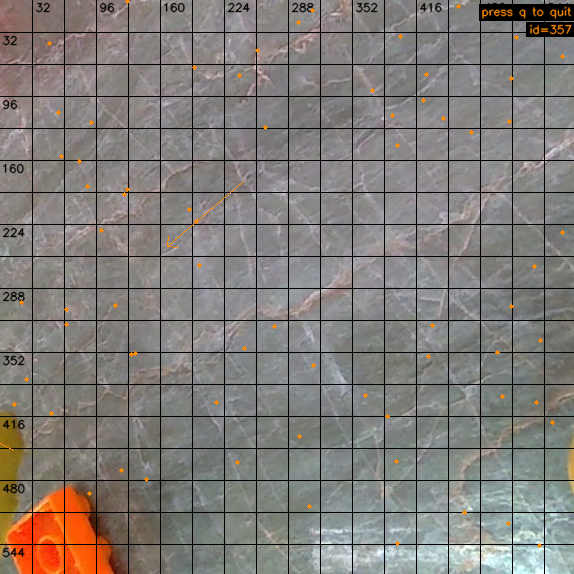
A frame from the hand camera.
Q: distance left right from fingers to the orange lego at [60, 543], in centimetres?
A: I'd say 8.0cm to the left.
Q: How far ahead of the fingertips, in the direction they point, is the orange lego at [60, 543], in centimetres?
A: 5.0cm ahead.
